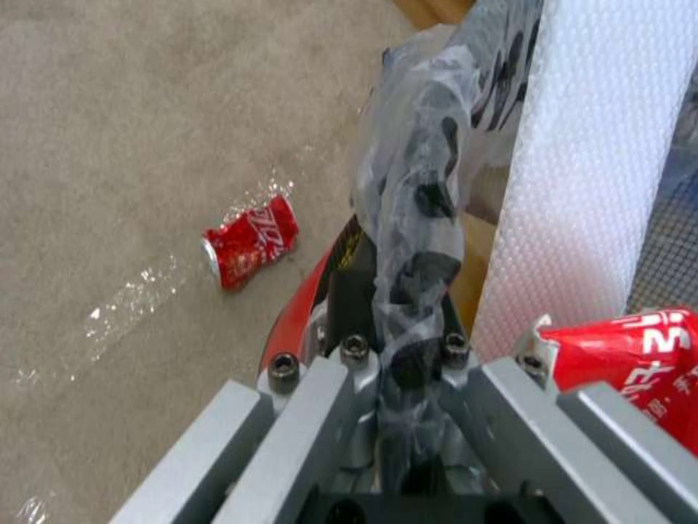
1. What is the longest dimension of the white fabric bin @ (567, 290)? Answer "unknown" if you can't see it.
unknown
